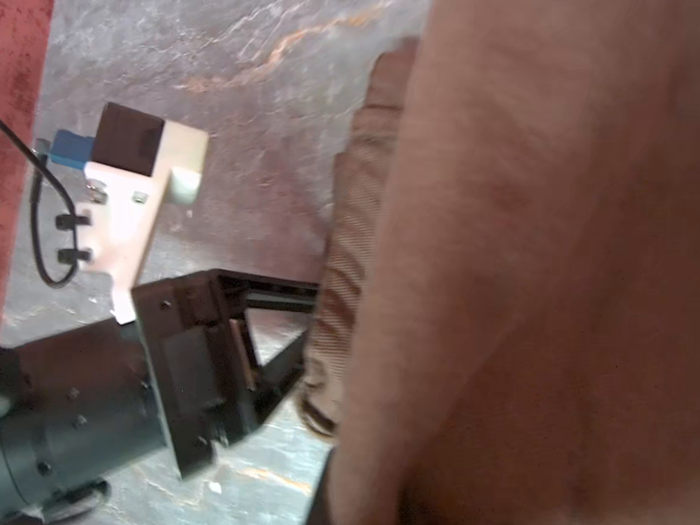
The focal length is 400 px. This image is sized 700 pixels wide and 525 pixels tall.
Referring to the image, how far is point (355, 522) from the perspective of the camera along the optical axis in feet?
0.231

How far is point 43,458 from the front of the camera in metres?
0.146

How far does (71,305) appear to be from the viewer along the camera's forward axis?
1.236ft

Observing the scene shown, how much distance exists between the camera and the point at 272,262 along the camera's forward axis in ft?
0.861

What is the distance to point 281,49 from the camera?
0.848 ft

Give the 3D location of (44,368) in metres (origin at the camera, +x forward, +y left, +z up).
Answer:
(0.152, 0.112, -0.036)

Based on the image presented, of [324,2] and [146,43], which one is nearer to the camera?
[324,2]

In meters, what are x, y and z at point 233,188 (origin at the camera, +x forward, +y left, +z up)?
(0.279, 0.081, 0.049)

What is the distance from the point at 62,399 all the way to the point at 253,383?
6.7 centimetres

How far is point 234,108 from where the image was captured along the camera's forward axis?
10.95 inches

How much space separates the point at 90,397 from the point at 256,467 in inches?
5.77

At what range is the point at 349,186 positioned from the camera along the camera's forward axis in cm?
21.1

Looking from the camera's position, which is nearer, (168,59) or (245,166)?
(245,166)

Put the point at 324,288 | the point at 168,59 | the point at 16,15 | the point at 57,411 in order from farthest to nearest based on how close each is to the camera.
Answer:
the point at 16,15 > the point at 168,59 > the point at 324,288 > the point at 57,411

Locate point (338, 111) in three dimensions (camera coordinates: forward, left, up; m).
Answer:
(0.239, 0.007, 0.085)

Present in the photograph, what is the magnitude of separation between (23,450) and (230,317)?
7.9 cm

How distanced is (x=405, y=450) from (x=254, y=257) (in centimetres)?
20.8

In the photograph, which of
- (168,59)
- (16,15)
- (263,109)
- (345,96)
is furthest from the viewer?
(16,15)

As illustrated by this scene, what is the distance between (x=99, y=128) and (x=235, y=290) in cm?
9.0

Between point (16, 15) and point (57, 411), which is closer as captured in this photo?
point (57, 411)

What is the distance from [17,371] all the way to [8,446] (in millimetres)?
23

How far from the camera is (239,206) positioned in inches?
10.87

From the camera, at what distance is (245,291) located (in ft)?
0.617
